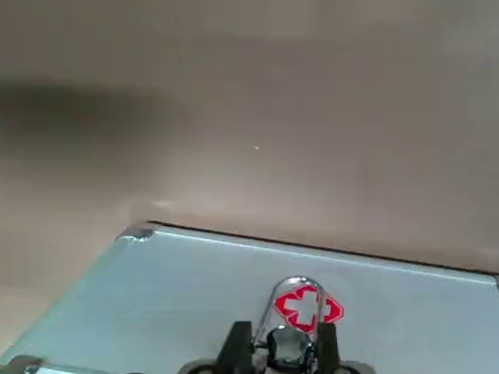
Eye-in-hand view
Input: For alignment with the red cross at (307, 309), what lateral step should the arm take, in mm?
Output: right by 8 mm
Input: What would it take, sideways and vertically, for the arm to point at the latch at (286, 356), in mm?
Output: right by 1 mm, down by 2 mm
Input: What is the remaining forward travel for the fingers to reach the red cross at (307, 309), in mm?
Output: around 33 mm
